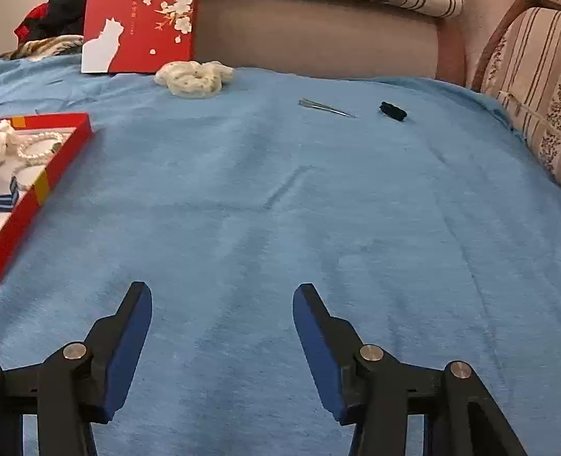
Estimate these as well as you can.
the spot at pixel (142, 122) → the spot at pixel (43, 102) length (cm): 23.6
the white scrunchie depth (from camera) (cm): 44.8
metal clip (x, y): (325, 107)
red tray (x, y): (55, 175)
